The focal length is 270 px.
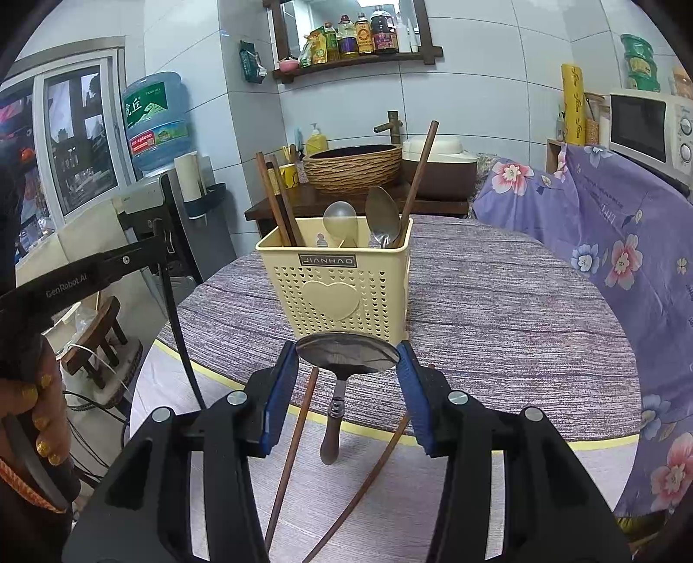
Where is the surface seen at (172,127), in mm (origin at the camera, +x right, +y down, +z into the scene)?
(-649, -565, 711)

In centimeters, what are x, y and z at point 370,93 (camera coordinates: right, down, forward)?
(10.5, -83.7, 98.3)

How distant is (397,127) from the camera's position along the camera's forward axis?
0.98 m

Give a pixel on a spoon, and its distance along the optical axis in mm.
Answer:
(347, 353), 112 mm

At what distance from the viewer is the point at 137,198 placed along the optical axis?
2.453 ft

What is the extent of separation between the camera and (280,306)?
419 mm

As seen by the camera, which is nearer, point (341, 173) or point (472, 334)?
point (472, 334)

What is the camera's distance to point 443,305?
0.36 meters

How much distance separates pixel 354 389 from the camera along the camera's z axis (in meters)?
0.28

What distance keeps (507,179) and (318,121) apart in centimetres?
89.7

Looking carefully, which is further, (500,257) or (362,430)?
(500,257)

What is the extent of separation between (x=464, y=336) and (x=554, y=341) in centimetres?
13.2

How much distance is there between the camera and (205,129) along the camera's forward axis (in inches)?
33.02

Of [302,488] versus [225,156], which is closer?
[302,488]

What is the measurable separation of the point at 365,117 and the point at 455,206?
2.157 feet

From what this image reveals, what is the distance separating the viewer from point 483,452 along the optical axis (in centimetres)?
5.1

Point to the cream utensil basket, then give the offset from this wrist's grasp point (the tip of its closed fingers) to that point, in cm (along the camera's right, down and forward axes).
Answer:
[334, 277], offset (-1.3, -3.8, 10.9)

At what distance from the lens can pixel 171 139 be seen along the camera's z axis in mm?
729

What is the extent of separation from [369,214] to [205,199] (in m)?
0.80
